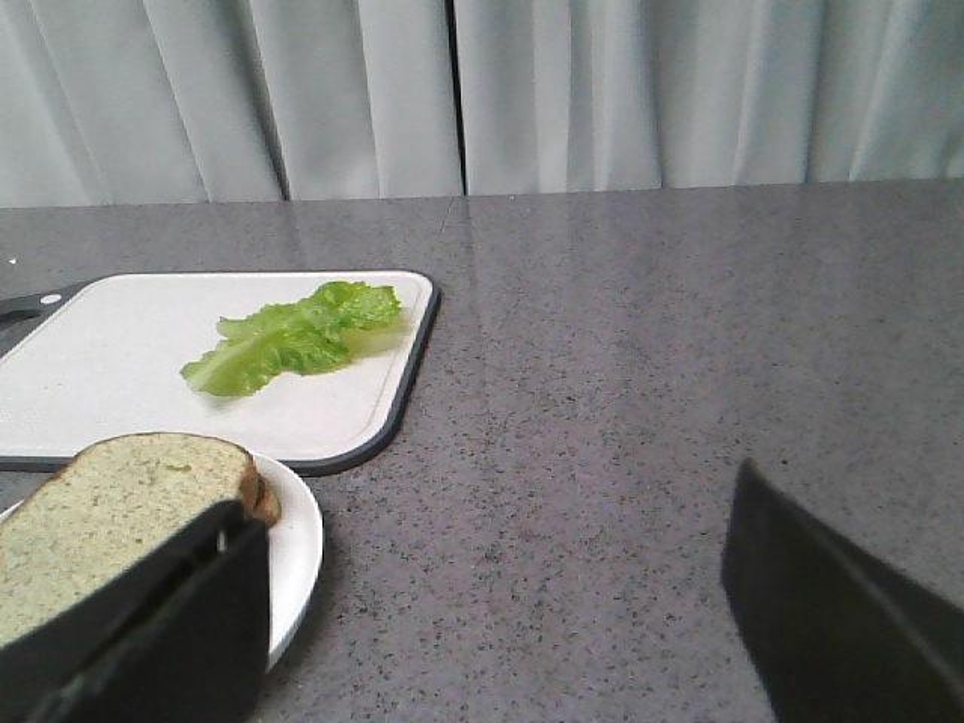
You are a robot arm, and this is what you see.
> Would turning the camera right swing it away from or toward the lettuce?
A. away from
B. toward
A.
> If the arm jogs its gripper a bit to the right in the camera image, does that move it toward or away from the lettuce?
A. toward
B. away from
B.
